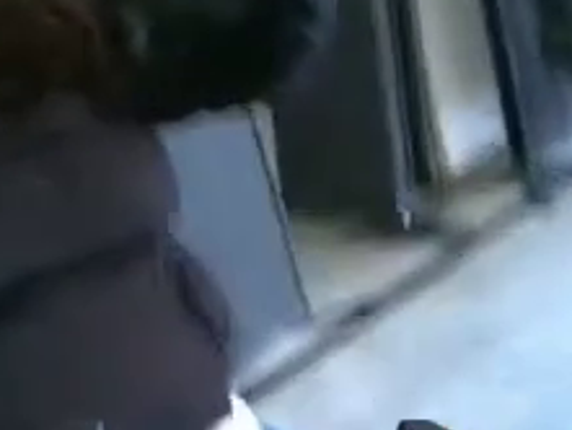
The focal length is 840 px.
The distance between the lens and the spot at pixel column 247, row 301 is 220.2 cm.
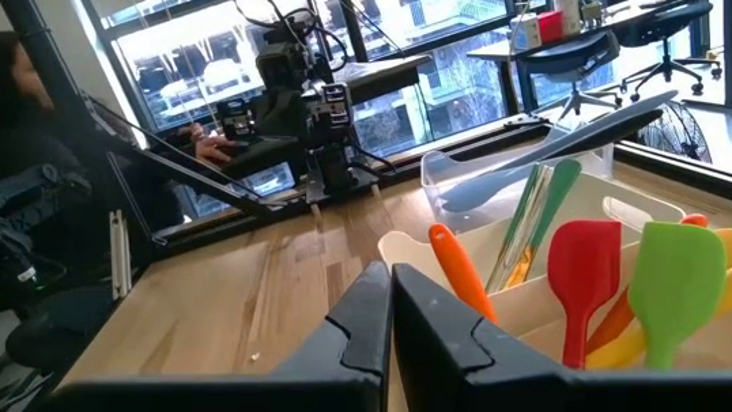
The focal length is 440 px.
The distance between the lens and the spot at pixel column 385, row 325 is 7.2 cm.
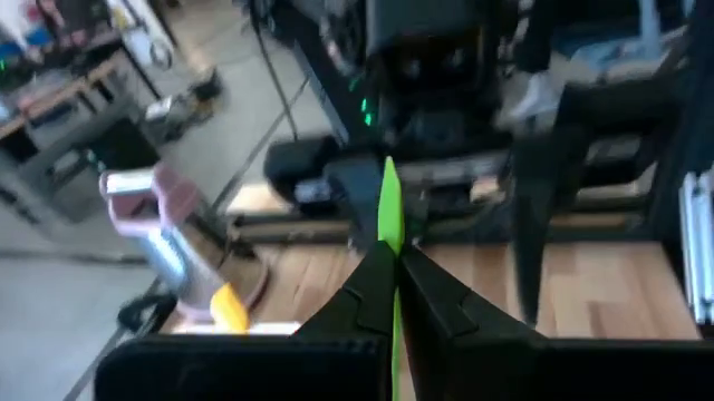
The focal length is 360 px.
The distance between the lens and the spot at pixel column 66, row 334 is 190.0 cm.
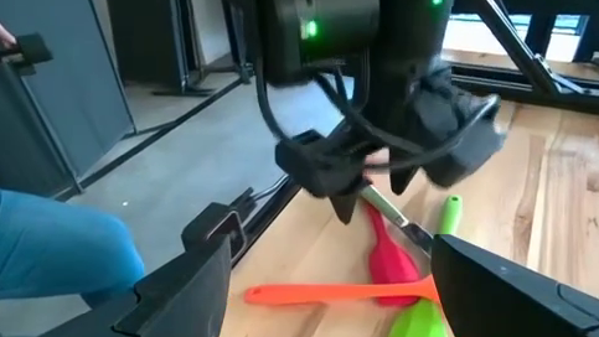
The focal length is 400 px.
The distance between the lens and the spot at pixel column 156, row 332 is 6.1 cm.
